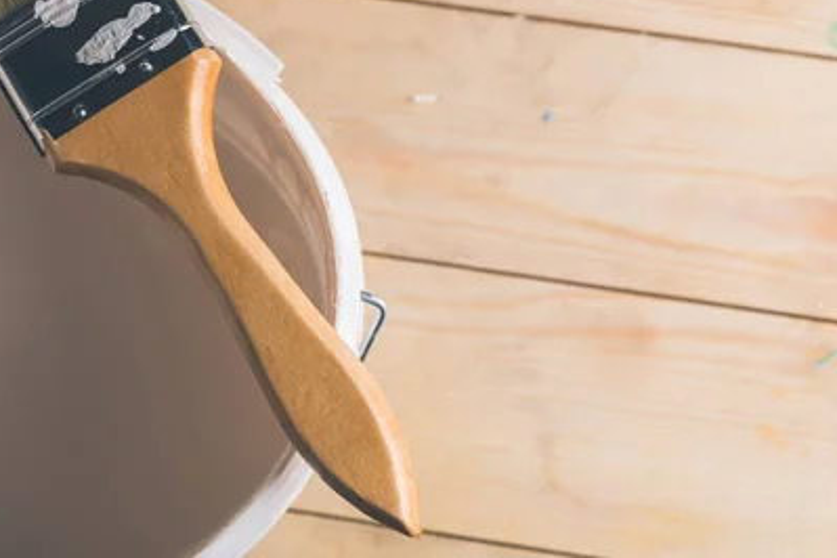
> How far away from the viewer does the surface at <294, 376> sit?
About 45.1 centimetres from the camera.
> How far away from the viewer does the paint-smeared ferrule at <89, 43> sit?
About 48.7 centimetres from the camera.
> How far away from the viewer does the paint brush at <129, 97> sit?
About 48.4 centimetres from the camera.
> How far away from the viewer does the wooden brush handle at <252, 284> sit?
About 46.2 centimetres from the camera.
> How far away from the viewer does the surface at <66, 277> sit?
About 62.4 centimetres from the camera.
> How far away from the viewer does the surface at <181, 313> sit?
About 60.4 centimetres from the camera.
